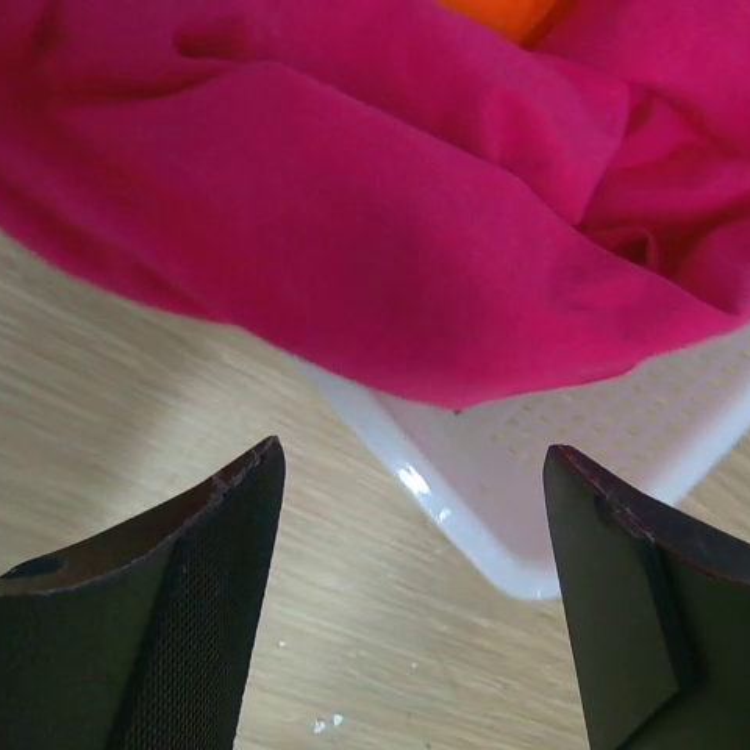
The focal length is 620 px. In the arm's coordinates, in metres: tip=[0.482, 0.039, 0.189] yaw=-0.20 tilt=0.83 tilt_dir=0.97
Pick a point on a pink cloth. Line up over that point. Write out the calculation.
Pink cloth: pixel (457, 217)
Going straight down, the gripper lands at: (350, 412)
Gap right in the image ≈ 0.023 m
Gap up in the image ≈ 0.060 m
Image right, in the arm's axes = (cos(yaw), sin(yaw)) = (cos(-0.20), sin(-0.20)) = (0.980, -0.199)
Image up, in the arm's axes = (-sin(yaw), cos(yaw)) = (0.199, 0.980)
Move = gap right × image right + gap up × image up = 0.023 × (0.980, -0.199) + 0.060 × (0.199, 0.980) = (0.034, 0.054) m
Target = tip + move = (0.482, 0.039) + (0.034, 0.054) = (0.516, 0.093) m
Length of the move = √(0.034² + 0.054²) = 0.064 m
Already lined up (within 0.02 m)? 0.064 ≥ 0.02, so no
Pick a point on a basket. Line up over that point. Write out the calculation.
Basket: pixel (661, 422)
Going straight down, the gripper lands at: (350, 412)
Gap right in the image ≈ 0.151 m
Gap up in the image ≈ -0.019 m
Image right, in the arm's axes = (cos(yaw), sin(yaw)) = (cos(-0.20), sin(-0.20)) = (0.980, -0.199)
Image up, in the arm's axes = (-sin(yaw), cos(yaw)) = (0.199, 0.980)
Move = gap right × image right + gap up × image up = 0.151 × (0.980, -0.199) + (-0.019) × (0.199, 0.980) = (0.144, -0.049) m
Target = tip + move = (0.482, 0.039) + (0.144, -0.049) = (0.626, -0.010) m
Length of the move = √(0.144² + (-0.049)²) = 0.152 m
Already lined up (within 0.02 m)? 0.152 ≥ 0.02, so no
